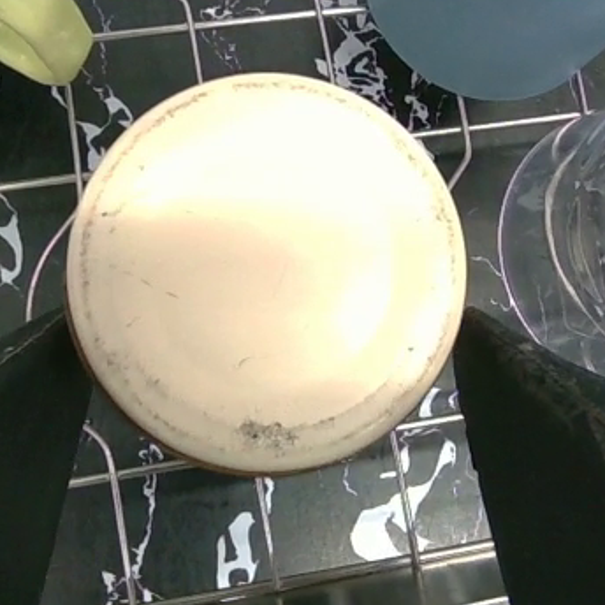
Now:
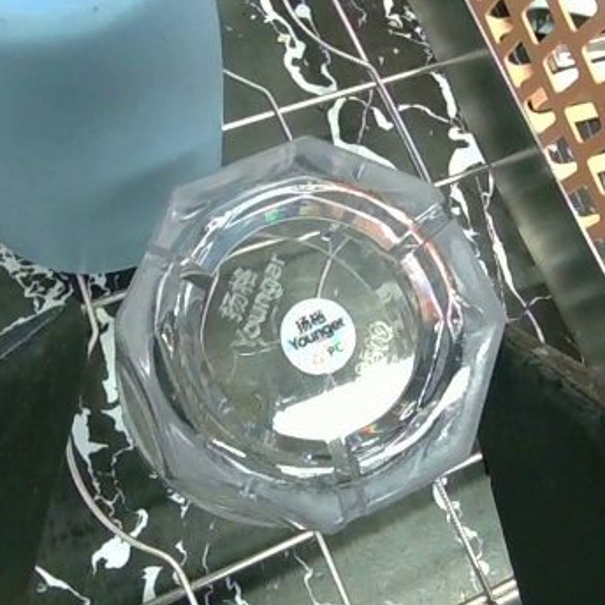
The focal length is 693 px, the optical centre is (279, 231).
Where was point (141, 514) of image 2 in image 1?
hidden
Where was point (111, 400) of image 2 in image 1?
hidden
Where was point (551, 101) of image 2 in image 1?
out of view
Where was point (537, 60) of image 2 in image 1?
out of view
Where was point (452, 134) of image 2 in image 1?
out of view
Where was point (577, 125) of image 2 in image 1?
out of view
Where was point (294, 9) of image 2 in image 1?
out of view
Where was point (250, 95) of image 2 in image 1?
out of view
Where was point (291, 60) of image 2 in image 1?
out of view
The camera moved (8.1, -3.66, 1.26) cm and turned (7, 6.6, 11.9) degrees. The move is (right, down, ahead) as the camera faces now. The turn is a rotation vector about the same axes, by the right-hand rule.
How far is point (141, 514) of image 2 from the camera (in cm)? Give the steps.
Match in image 1: hidden, so can't triangulate
Depth by eye ≈ 23.0 cm
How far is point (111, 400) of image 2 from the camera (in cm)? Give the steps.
Match in image 1: hidden, so can't triangulate
Depth by eye ≈ 23.8 cm
